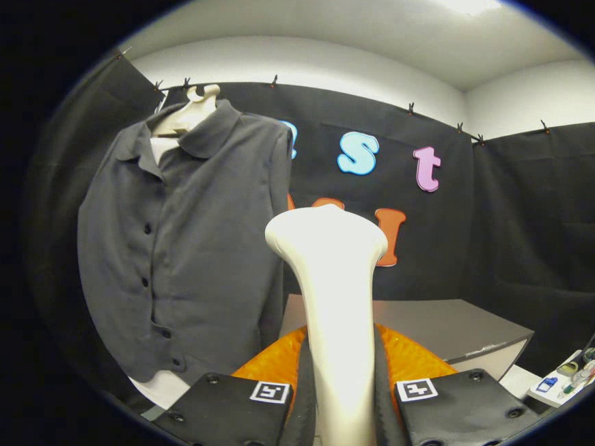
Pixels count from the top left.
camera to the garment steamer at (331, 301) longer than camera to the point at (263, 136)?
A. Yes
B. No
B. No

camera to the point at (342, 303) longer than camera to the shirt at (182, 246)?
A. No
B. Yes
A. No

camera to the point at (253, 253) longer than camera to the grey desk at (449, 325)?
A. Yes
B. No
B. No

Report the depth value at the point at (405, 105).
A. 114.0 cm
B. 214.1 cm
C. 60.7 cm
A. 114.0 cm

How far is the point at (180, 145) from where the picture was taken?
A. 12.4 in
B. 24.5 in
A. 12.4 in

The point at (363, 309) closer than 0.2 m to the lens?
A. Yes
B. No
A. Yes

